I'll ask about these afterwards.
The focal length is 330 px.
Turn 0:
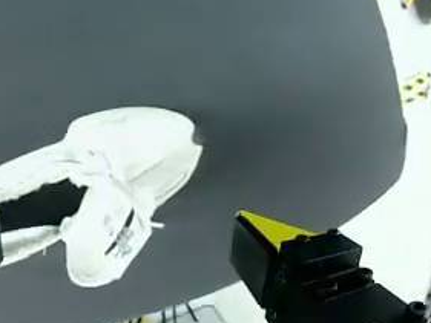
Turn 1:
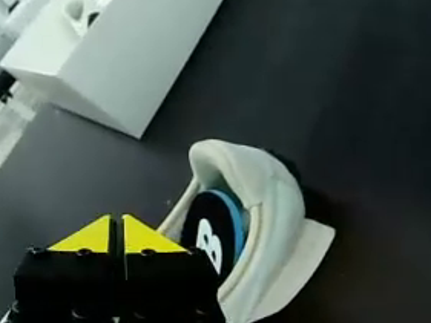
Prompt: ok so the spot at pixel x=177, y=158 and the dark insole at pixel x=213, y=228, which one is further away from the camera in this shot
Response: The spot at pixel x=177, y=158

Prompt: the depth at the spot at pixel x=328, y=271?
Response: ~22.2 centimeters

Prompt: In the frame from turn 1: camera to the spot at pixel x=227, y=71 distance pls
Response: ~38.1 centimeters

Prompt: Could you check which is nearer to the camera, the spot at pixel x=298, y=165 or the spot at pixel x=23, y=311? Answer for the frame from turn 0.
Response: The spot at pixel x=23, y=311

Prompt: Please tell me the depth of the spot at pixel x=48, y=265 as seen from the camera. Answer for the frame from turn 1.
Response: ~7.4 centimeters

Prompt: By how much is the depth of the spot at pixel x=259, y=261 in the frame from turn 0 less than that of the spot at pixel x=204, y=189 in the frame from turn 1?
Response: 9.4 centimeters

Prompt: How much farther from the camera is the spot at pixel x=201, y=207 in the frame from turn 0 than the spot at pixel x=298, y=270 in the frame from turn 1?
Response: 15.1 centimeters

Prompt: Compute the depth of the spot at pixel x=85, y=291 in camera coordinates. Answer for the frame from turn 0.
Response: ~33.0 centimeters

